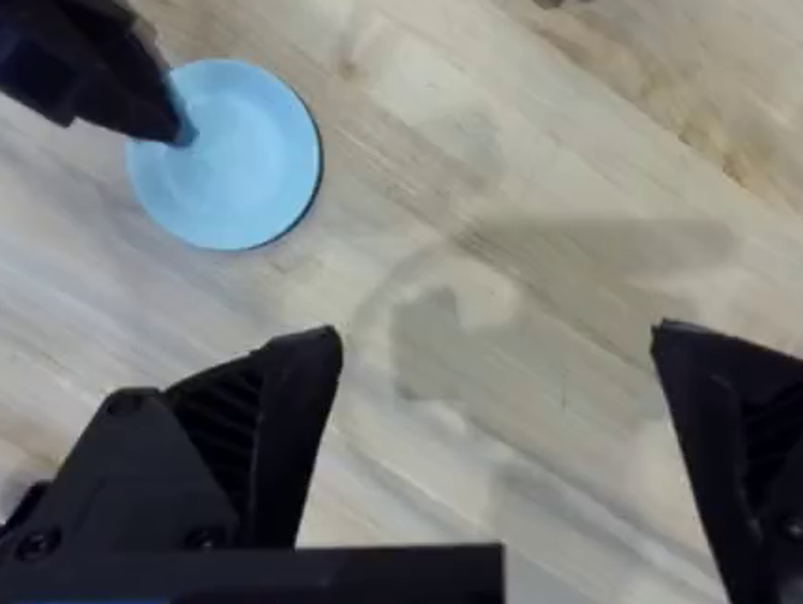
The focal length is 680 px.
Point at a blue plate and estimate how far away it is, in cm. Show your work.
Location: (225, 187)
Edge pixels: (181, 236), (276, 80)
Span in the image = √((276 - 181)² + (236 - 80)²) = 183 px
Physical span ≈ 11.2 cm
Depth = focal length × physical span / span in the image = 680 × 11.2 / 183 = 41.6 cm
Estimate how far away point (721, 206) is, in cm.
44.2
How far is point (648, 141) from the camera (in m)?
0.43
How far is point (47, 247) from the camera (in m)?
0.42
